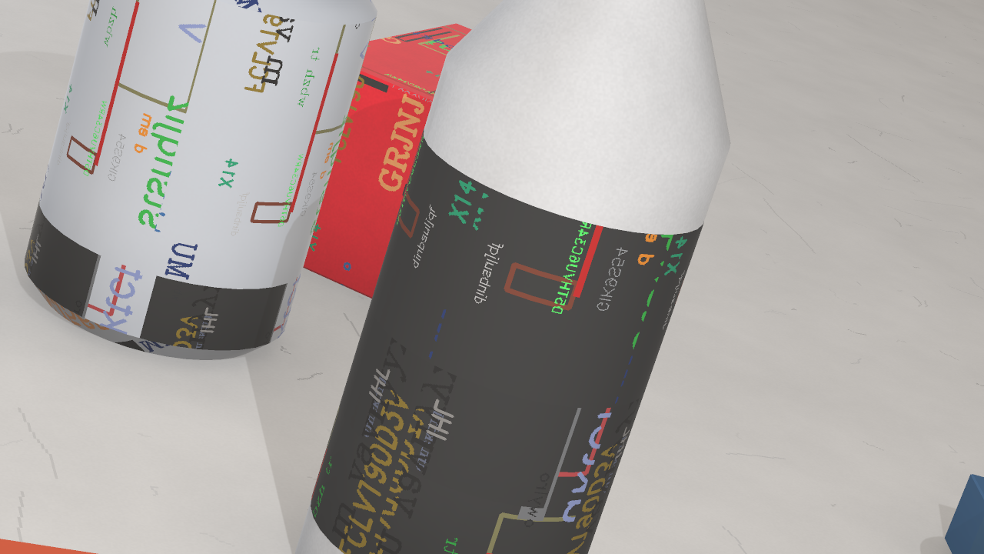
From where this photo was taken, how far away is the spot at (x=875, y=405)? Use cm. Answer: 77.0 centimeters
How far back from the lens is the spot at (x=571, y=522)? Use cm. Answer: 50.9 centimeters
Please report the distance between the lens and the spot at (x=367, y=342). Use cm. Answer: 51.0 centimeters
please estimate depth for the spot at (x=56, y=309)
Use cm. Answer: 62.9 centimeters
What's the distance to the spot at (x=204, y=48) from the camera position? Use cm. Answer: 59.0 centimeters
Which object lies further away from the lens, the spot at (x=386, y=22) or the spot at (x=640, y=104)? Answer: the spot at (x=386, y=22)
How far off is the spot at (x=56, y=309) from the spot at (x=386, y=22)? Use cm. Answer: 47.6 centimeters
